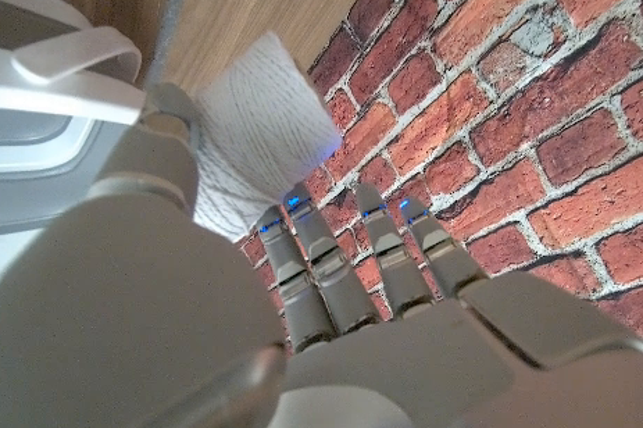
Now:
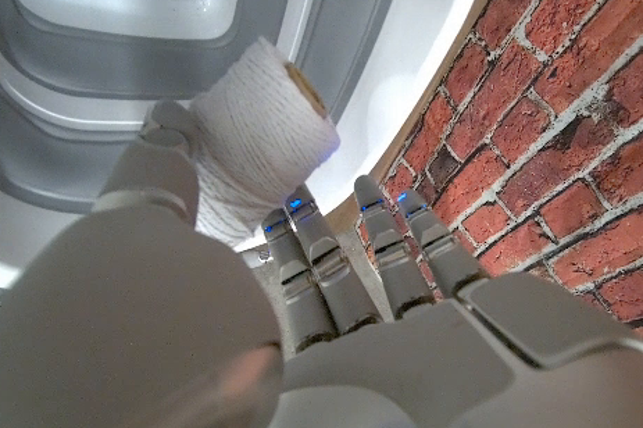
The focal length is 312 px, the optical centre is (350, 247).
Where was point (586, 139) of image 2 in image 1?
[350, 204]
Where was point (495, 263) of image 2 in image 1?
hidden
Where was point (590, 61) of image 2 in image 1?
[350, 155]
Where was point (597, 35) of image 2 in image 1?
[353, 140]
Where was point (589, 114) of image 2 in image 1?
[351, 188]
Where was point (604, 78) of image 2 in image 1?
[357, 168]
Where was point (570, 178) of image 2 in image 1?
[342, 227]
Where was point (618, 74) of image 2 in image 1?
[363, 168]
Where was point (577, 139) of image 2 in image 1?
[345, 202]
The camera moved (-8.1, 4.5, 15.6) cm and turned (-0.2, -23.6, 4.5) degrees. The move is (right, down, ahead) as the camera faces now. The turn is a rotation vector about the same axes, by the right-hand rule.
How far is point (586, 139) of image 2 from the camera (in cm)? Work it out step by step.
Same point in image 1: (350, 204)
Lens distortion: small, but non-square pixels can throw off triangulation
Estimated depth ~ 43.7 cm
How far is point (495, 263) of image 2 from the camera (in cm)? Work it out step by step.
Same point in image 1: hidden, so can't triangulate
Estimated depth ~ 63.2 cm
